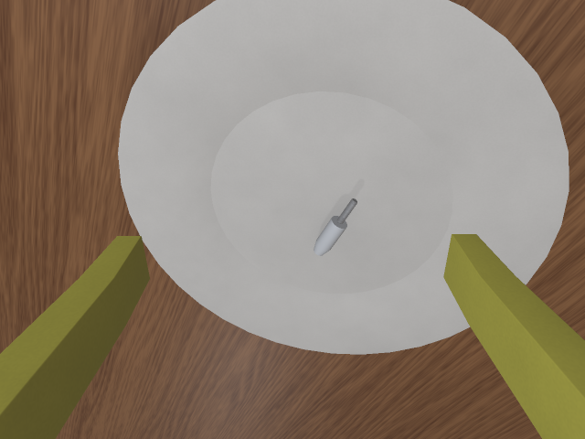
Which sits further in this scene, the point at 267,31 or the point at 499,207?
the point at 499,207

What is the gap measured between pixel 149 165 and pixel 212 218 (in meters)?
0.05

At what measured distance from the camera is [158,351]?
0.38 meters

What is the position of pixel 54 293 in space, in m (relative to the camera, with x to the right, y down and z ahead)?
(-0.199, 0.062, 0.356)

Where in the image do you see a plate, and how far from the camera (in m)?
(329, 133), 0.223 m

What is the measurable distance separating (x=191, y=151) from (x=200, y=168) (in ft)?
0.04

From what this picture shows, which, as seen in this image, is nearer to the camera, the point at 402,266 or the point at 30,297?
the point at 402,266

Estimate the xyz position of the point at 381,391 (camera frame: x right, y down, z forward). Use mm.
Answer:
(75, 145, 358)

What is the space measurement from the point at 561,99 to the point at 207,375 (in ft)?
1.13

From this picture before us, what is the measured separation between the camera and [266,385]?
0.38 meters

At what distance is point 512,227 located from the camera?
22.8 cm

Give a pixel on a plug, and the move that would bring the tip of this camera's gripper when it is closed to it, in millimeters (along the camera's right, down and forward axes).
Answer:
(333, 230), offset (22, -6, 105)

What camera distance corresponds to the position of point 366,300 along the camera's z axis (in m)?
0.29

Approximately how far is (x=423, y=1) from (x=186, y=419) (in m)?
0.44

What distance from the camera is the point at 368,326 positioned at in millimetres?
296

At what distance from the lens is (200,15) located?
0.621 ft

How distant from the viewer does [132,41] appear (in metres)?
0.22

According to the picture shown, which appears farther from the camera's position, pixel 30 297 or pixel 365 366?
pixel 30 297

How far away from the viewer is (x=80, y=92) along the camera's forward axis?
239 millimetres
